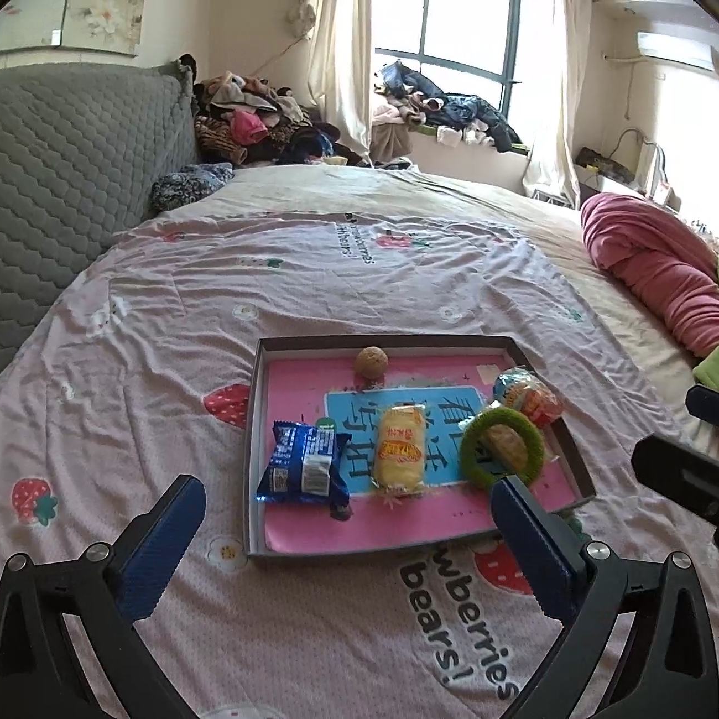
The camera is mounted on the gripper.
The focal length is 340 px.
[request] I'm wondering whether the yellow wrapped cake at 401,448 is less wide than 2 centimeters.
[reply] no
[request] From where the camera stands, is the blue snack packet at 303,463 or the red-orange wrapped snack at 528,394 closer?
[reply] blue snack packet
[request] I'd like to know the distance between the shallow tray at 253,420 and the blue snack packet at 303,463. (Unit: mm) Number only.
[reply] 65
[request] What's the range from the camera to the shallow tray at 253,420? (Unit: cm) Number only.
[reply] 29.3
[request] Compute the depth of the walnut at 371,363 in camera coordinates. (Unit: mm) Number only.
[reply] 356
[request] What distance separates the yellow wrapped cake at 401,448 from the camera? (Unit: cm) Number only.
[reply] 27.8
